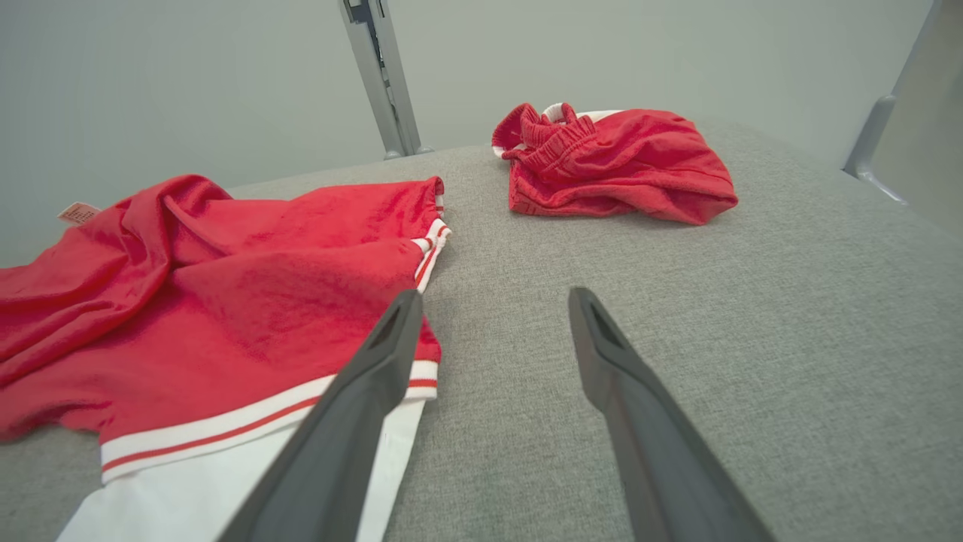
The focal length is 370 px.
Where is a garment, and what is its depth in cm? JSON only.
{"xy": [603, 162], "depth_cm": 25.3}
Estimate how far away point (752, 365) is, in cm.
17.3
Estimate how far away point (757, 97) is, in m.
0.728
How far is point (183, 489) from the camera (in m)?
0.153
